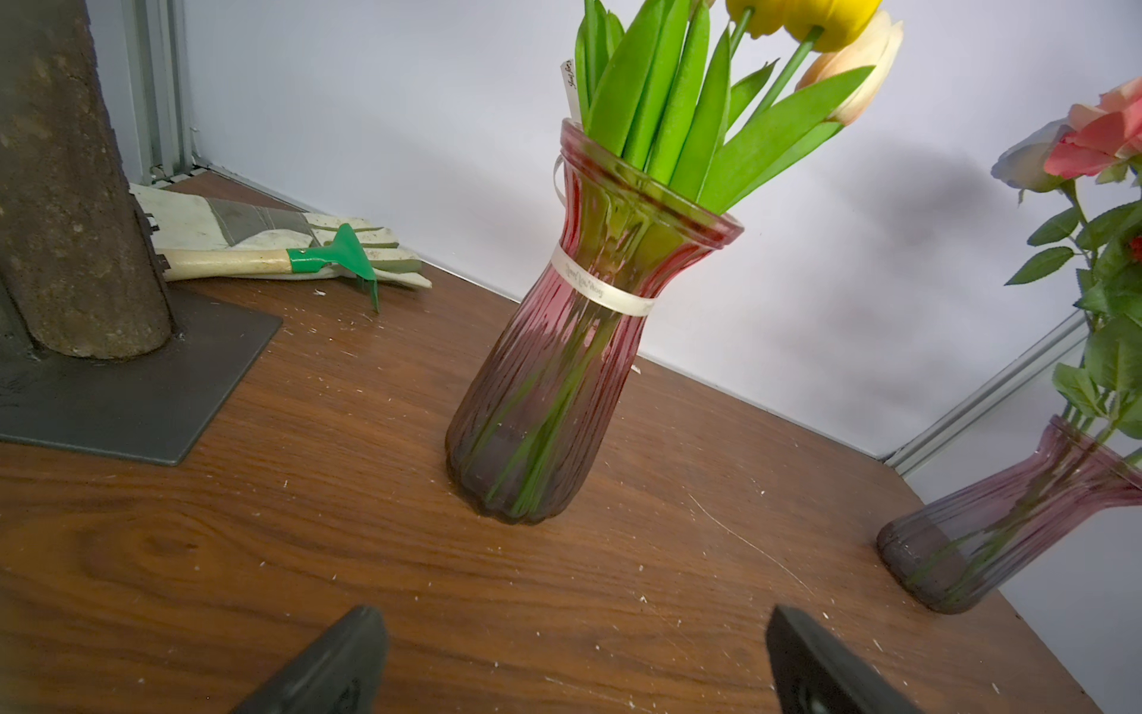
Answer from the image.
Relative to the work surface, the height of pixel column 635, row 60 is 24.7cm.
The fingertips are 14.3cm off the work surface.
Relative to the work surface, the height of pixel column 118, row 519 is 0.0cm.
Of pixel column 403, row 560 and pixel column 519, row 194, pixel column 519, row 194 is higher.
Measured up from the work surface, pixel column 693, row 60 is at 25.8cm.
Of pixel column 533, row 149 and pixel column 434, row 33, pixel column 533, row 149 is lower.
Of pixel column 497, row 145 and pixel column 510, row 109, pixel column 510, row 109 is higher.
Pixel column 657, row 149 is 22.6cm above the work surface.
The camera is 22.9cm above the work surface.
